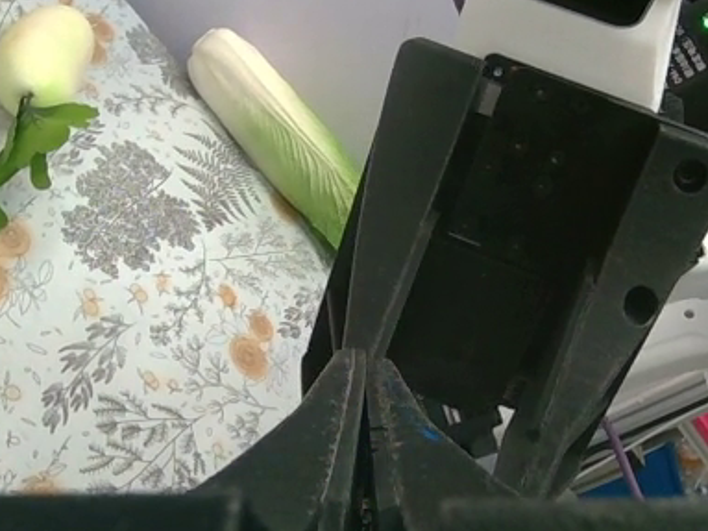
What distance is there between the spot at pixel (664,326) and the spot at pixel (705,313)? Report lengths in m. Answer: The Euclidean distance from the spot at pixel (664,326) to the spot at pixel (705,313) measures 0.028 m.
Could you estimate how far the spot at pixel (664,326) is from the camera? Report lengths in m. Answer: Along the camera's viewing axis, the spot at pixel (664,326) is 0.496 m out.
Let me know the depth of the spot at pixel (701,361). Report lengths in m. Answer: In this image, the depth of the spot at pixel (701,361) is roughly 0.497 m.
